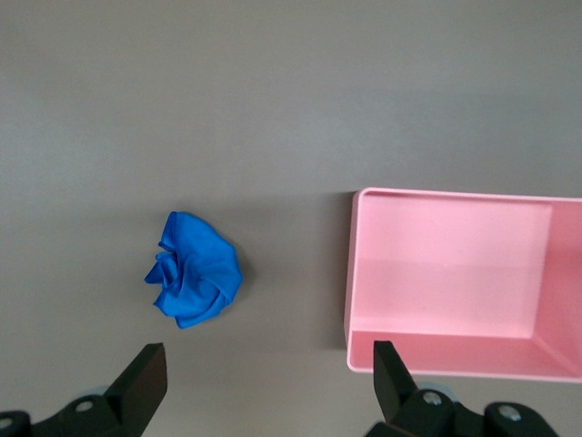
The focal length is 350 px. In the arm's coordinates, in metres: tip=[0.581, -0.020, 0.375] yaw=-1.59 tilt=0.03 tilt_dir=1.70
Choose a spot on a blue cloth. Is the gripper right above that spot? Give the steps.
Blue cloth: pixel (198, 275)
Going straight down, the gripper lands at: (290, 228)
Offset right in the image ≈ -0.138 m
Offset up in the image ≈ -0.066 m
Image right, in the arm's axes = (cos(yaw), sin(yaw)) = (cos(-1.59), sin(-1.59)) = (-0.019, -1.000)
Image up, in the arm's axes = (-sin(yaw), cos(yaw)) = (1.000, -0.019)
Move = offset right × image right + offset up × image up = -0.138 × (-0.019, -1.000) + (-0.066) × (1.000, -0.019) = (-0.063, 0.139) m
Target = tip + move = (0.581, -0.020) + (-0.063, 0.139) = (0.518, 0.119) m
Length of the move = √((-0.063)² + 0.139²) = 0.153 m
Lined up (within 0.02 m)? 0.153 ≥ 0.02, so no
